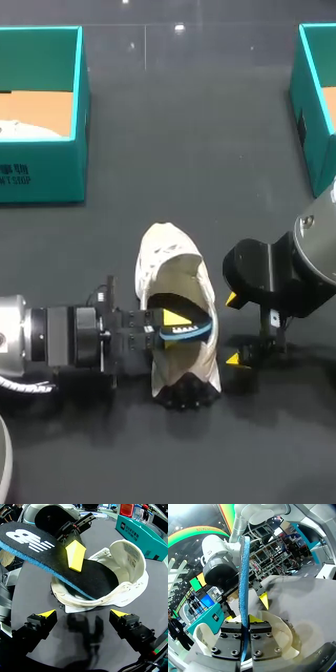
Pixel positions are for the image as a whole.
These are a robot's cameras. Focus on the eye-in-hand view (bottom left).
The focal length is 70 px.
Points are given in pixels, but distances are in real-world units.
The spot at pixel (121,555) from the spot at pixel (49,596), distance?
Around 22.0 cm, point to point.

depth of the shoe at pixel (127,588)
10.5 cm from the camera.

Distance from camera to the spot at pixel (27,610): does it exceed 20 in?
no

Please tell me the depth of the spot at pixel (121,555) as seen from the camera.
Roughly 11.8 cm.

